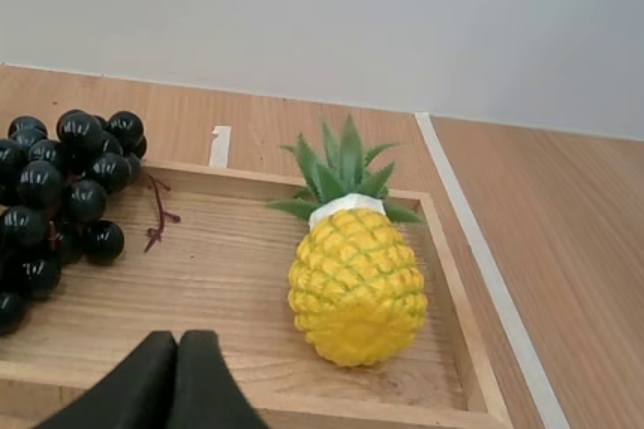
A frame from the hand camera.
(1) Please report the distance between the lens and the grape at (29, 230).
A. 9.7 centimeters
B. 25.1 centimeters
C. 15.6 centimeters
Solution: B
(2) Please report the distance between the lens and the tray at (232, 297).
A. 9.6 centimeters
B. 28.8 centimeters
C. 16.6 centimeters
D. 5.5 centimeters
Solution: B
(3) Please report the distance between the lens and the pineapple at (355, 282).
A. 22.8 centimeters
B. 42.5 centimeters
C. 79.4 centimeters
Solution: A
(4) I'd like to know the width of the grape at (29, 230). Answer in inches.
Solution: 0.8 inches.
